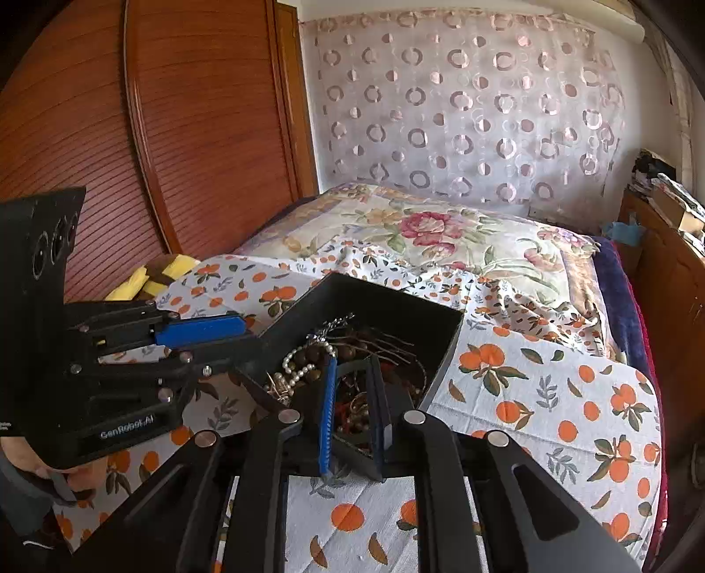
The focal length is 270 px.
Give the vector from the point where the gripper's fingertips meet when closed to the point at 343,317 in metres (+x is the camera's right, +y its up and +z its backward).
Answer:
(-0.008, 0.018, -0.128)

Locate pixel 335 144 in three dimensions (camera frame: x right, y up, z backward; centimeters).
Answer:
(-12.8, 125.4, -196.8)

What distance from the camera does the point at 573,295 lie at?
25.13 inches

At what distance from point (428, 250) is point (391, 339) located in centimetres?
73.1

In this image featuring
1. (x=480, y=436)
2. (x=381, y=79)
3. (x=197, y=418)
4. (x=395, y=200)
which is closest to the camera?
(x=480, y=436)

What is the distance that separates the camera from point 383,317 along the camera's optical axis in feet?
0.77

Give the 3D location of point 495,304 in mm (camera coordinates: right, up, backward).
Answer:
(374, -18, -637)

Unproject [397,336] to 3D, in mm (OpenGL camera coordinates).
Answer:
(40, -34, -232)

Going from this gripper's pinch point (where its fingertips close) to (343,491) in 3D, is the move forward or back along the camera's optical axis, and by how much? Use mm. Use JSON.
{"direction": "forward", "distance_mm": 21}

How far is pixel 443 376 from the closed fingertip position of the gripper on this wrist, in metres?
0.10

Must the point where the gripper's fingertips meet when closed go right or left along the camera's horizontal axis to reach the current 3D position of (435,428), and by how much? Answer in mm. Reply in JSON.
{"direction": "right", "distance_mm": 25}

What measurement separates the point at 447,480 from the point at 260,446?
5.0 cm

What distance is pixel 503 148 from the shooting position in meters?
1.41

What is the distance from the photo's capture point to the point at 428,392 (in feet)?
0.50

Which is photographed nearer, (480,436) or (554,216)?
(480,436)

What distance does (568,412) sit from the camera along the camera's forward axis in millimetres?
161

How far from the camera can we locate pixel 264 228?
109.3 centimetres

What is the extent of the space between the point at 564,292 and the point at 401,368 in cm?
76.6

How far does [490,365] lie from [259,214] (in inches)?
44.72

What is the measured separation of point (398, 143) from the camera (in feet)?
5.75

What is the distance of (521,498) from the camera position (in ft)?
0.14

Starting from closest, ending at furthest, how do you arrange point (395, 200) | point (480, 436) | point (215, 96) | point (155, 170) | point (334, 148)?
point (480, 436)
point (155, 170)
point (215, 96)
point (395, 200)
point (334, 148)

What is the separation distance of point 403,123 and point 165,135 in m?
1.59

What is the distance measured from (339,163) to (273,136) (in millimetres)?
1114

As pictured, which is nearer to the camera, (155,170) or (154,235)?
(155,170)

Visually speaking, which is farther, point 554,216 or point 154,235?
point 554,216

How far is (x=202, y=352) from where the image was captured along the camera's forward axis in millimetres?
121
